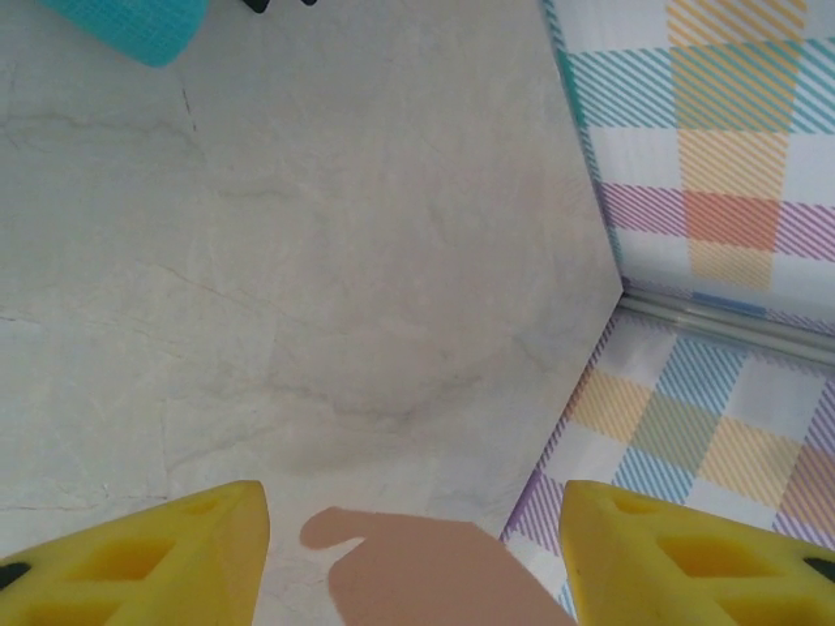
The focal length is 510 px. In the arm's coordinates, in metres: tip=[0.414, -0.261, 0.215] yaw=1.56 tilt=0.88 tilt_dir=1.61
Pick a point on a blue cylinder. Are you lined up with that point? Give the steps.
Blue cylinder: pixel (151, 31)
Where the gripper would land if lowered straight down: (45, 282)
Gap right in the picture ≈ 0.043 m
Gap up in the picture ≈ 0.088 m
Picture right, in the arm's axes = (cos(yaw), sin(yaw)) = (cos(1.56), sin(1.56)) = (0.011, 1.000)
Picture up, in the arm's axes = (-sin(yaw), cos(yaw)) = (-1.000, 0.011)
Move = gap right * picture right + gap up * picture up = 0.043 * (0.011, 1.000) + 0.088 * (-1.000, 0.011) = (-0.088, 0.044) m
Goal = tip + move = (0.414, -0.261) + (-0.088, 0.044) = (0.326, -0.217) m
Distance to move = sqrt((-0.088)^2 + 0.044^2) = 0.098 m
Lined up (within 0.02 m)? 0.098 >= 0.02, so no
